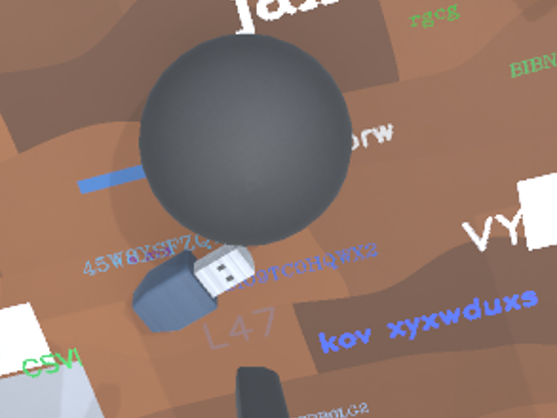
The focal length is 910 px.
Query: How far is the ball at (246, 139) from where the picture was taken, in centimeters? Number only.
Result: 16.2
Query: What's the camera depth reading for the plug at (189, 287), in centimeters? Number only.
Result: 21.1
Query: How far off is the surface at (443, 18) from whoever took this picture, in centimeters? Number only.
Result: 19.7
Query: From where the camera is, is the surface at (189, 88) the more distant one compared to the surface at (31, 280)?
Result: nope
Query: Report the depth value at the surface at (322, 297). Measure in centimeters. Number only.
Result: 22.8
